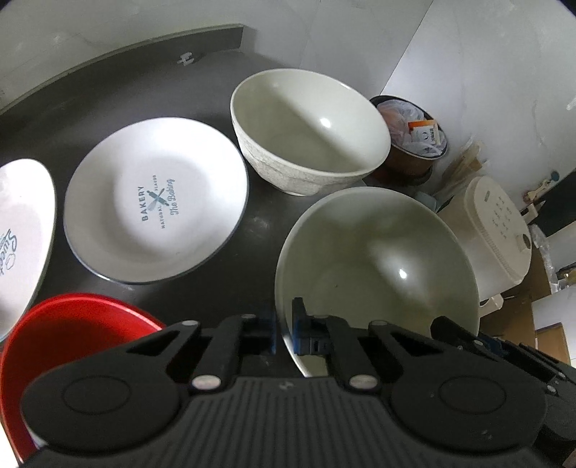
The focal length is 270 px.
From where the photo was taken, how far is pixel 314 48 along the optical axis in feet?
1.574

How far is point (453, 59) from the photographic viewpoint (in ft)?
1.647

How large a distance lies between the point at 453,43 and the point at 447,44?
22 millimetres

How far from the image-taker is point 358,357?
0.232ft

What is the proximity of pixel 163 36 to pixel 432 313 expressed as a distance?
19.38 inches

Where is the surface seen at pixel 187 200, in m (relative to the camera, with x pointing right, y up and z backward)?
(-0.089, 0.037, -0.235)

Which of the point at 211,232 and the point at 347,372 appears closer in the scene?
the point at 347,372

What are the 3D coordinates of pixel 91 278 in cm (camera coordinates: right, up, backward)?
(-17.3, -3.4, -19.3)

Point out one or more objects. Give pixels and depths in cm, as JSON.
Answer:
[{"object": "deep textured white bowl", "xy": [309, 133], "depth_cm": 29.8}, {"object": "dark counter", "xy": [118, 82], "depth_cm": 29.6}, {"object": "wide white bowl", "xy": [378, 259], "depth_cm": 21.1}, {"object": "red bowl", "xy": [72, 342], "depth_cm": 13.2}]

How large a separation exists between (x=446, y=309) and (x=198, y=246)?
0.204 m

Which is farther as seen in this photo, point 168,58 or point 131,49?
point 168,58

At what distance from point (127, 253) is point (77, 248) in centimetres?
4.7

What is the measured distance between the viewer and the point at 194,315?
204 millimetres

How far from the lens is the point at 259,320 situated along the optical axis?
10.5 centimetres

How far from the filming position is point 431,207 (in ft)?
1.879

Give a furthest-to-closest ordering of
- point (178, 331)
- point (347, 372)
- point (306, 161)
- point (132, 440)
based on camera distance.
1. point (306, 161)
2. point (178, 331)
3. point (347, 372)
4. point (132, 440)

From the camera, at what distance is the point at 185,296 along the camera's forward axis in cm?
20.8

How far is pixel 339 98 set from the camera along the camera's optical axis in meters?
0.262
